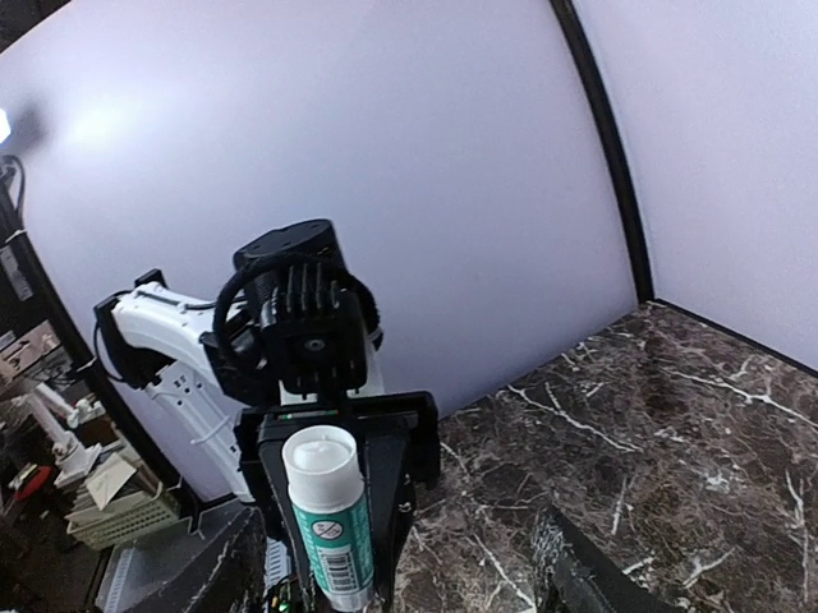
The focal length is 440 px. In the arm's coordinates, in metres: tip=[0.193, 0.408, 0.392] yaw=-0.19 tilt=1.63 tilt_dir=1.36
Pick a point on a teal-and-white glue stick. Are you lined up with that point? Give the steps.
Teal-and-white glue stick: at (320, 454)
Where the gripper would land if lowered vertically: below the picture
Gap right in the picture ≈ -0.021 m
Gap up in the picture ≈ 0.028 m
Picture right, in the arm's axes = (cos(yaw), sin(yaw)) = (cos(-0.19), sin(-0.19)) = (0.982, -0.189)
Picture up, in the arm's axes = (-sin(yaw), cos(yaw)) = (0.189, 0.982)
Move = gap right × picture right + gap up × picture up = -0.021 × (0.982, -0.189) + 0.028 × (0.189, 0.982) = (-0.015, 0.031) m
Goal = tip + move = (0.193, 0.408) + (-0.015, 0.031) = (0.178, 0.439) m
Length of the move = √((-0.015)² + 0.031²) = 0.034 m
Lined up (within 0.02 m)? 0.034 ≥ 0.02, so no
